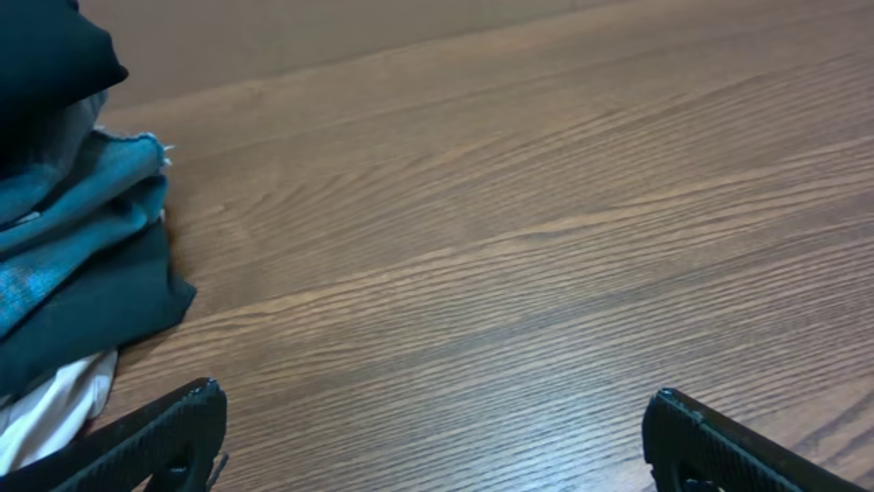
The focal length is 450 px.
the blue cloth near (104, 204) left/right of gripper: left
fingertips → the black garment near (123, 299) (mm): 248
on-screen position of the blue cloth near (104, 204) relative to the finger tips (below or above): above
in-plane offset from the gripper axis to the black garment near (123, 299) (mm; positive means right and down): [-186, 70]
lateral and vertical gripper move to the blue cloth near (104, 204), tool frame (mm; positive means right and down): [-212, 26]
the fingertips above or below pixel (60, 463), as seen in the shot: above
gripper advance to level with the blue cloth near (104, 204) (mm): 191
